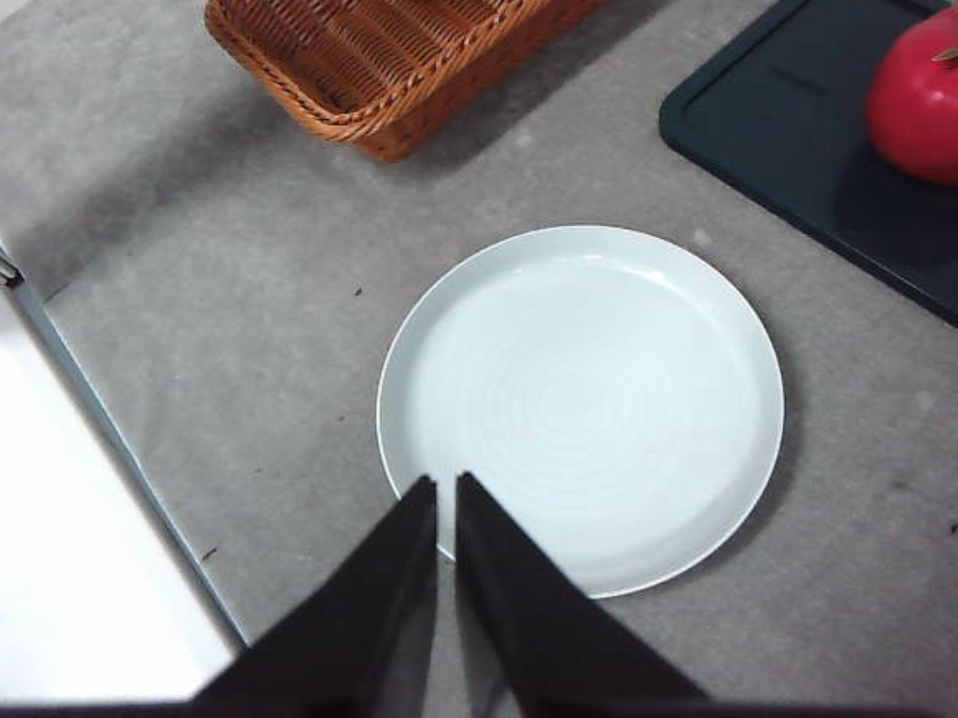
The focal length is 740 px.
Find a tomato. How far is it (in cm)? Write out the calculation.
Location: (912, 99)
Endpoints: (911, 27), (911, 174)
Size in the image = 174 - 27 = 147 px
Real size ~ 6.5 cm
Depth = focal length * real size / size in the image = 740 * 6.5 / 147 = 32.7 cm
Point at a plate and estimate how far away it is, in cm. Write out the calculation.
Location: (582, 367)
Endpoints: (390, 350), (774, 459)
Size in the image = sqrt((774 - 390)**2 + (459 - 350)**2) = 399 px
Real size ~ 18.4 cm
Depth = focal length * real size / size in the image = 740 * 18.4 / 399 = 34.1 cm
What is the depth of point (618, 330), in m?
0.37
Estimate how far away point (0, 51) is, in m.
0.64
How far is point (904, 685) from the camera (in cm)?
27.5
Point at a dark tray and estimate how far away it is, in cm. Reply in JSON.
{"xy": [768, 116], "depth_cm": 40.6}
